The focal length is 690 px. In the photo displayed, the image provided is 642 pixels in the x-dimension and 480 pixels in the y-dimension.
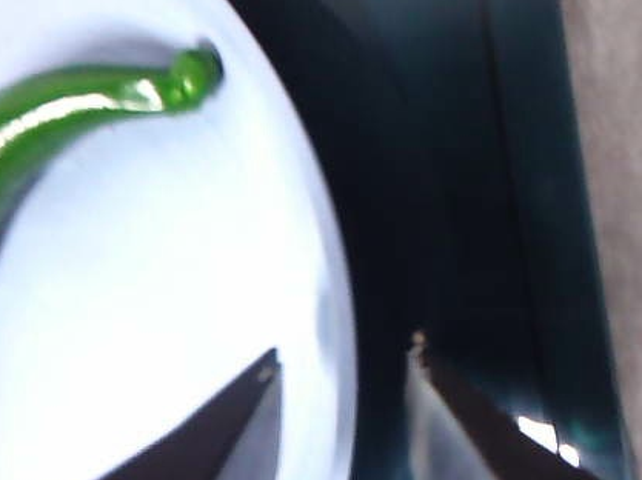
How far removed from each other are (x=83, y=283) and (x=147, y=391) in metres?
0.03

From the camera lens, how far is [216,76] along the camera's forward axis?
0.488 ft

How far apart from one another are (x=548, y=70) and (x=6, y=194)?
13.1 cm

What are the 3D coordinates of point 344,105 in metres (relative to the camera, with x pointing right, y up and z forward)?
(0.005, 0.029, 0.147)

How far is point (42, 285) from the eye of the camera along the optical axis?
0.19 m

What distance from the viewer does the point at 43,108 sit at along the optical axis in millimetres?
156

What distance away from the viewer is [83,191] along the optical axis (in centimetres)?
17.7

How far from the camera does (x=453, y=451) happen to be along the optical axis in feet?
0.32

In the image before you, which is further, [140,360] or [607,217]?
[140,360]

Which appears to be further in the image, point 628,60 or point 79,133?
point 79,133

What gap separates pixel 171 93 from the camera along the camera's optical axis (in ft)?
0.48

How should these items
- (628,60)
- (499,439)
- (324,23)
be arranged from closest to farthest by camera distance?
(499,439), (628,60), (324,23)

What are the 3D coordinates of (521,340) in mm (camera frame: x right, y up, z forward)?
(39, -20, 133)

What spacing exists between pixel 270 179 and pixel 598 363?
7.5cm

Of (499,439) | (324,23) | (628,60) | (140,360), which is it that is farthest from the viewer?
(140,360)

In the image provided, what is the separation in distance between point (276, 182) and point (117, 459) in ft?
0.29

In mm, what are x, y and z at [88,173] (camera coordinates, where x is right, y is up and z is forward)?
(-58, 17, 176)

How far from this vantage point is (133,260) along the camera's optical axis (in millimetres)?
173

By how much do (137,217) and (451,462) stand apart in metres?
0.10

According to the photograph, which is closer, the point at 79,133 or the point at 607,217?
the point at 607,217

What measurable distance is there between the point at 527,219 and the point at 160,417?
10.2 cm

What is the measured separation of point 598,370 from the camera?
0.12 m

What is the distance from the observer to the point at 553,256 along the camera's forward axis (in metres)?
0.13
